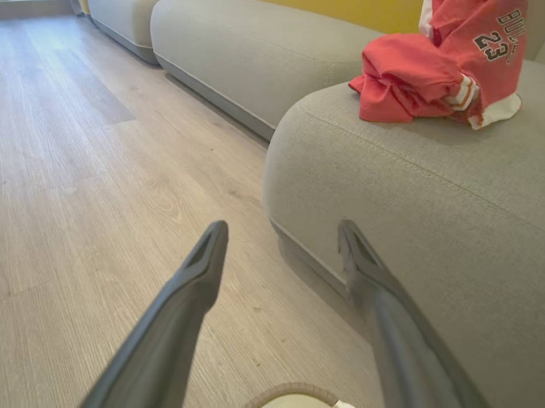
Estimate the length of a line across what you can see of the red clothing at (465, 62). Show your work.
Physical span ~ 19.0 cm
Opposite edges: (362, 59), (522, 65)
Span in the image = sqrt((522 - 362)**2 + (65 - 59)**2) = 160 px
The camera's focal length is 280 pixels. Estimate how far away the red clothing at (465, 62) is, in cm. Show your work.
Distance from the camera = focal length * physical span / span in the image = 280 * 19.0 / 160 = 33.2 cm
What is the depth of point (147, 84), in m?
1.324
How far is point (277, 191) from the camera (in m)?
0.491
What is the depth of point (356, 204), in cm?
37.1
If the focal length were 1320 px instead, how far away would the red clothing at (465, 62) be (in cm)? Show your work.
Distance from the camera = focal length * physical span / span in the image = 1320 * 19.0 / 160 = 156.8 cm
